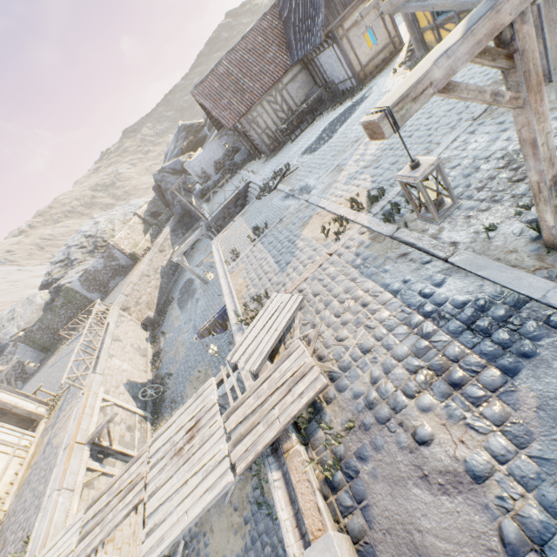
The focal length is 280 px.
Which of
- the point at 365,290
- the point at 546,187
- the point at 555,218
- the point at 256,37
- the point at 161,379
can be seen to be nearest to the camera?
the point at 546,187

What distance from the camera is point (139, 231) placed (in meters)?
31.3

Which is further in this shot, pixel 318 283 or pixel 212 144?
pixel 212 144

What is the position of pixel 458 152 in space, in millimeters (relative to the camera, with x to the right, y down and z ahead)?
(3963, -2773, 6141)

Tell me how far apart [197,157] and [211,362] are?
1780 cm

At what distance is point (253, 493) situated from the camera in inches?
309

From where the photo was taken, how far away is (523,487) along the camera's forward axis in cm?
253

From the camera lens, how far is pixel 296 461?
3908 mm

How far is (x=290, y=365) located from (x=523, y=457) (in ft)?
10.5

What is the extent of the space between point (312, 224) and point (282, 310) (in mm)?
3285

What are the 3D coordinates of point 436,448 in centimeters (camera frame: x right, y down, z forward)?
(176, 190, 311)

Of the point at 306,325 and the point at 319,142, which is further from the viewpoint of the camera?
the point at 319,142

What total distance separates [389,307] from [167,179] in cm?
3377

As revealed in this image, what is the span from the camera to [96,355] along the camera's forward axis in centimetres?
1497

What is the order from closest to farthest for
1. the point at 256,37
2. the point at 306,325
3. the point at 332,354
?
the point at 332,354, the point at 306,325, the point at 256,37

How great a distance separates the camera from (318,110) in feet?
58.0

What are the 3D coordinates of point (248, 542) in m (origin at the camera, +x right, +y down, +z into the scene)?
(-0.77, 6.74, 7.11)

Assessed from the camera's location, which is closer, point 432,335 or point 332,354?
point 432,335

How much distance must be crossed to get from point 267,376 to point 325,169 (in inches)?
334

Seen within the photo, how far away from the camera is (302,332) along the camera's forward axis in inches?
226

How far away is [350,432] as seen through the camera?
3844mm

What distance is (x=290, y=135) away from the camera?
1859 centimetres

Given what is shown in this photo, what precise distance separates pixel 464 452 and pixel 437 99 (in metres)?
9.44
